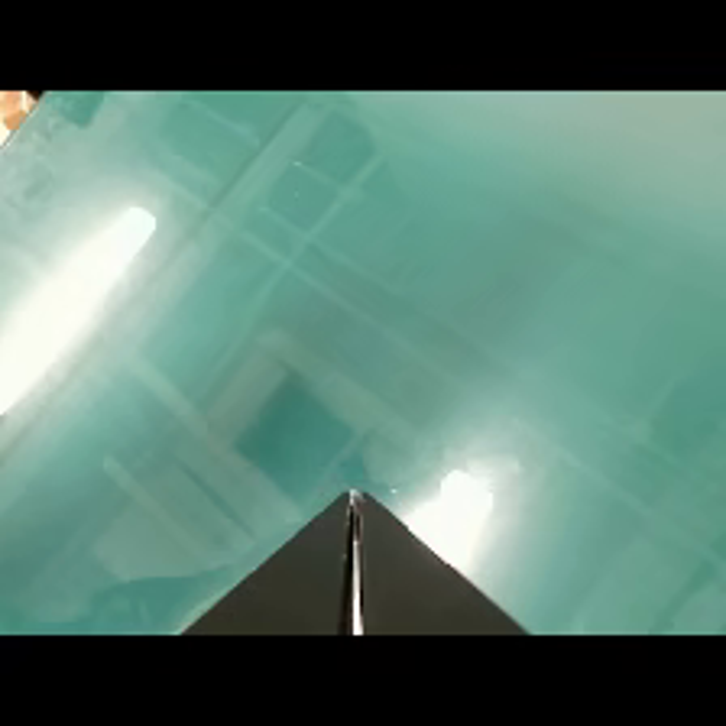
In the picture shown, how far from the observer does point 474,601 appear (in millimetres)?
116

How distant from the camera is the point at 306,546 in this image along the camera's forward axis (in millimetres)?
135

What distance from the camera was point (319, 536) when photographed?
140mm

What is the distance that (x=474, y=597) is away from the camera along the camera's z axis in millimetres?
118

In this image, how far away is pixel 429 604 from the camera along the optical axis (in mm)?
113
